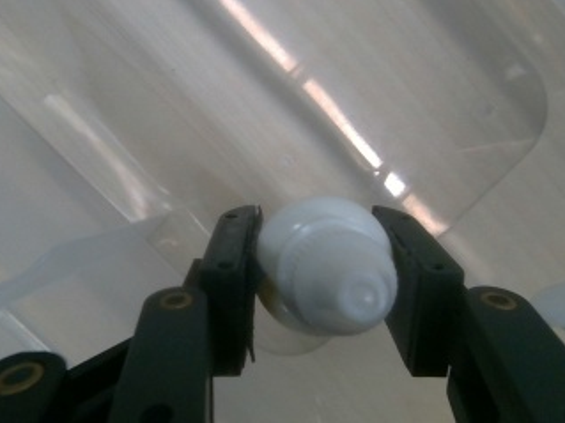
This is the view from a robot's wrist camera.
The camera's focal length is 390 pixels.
Operator: From where this photo was taken, how far away is the white bottle @ x=328, y=271? Give it in meters.
Robot: 0.072 m
Operator: Can you see whether the spot at x=495, y=298 or the spot at x=116, y=64 is farther from the camera?
Robot: the spot at x=116, y=64
Operator: Roughly how far is the white bottle @ x=328, y=271 from the spot at x=77, y=282 in the actual scene? Give it in meters.
Robot: 0.148 m
Operator: i need the depth for the spot at x=445, y=284
Give it in meters.
Robot: 0.074 m
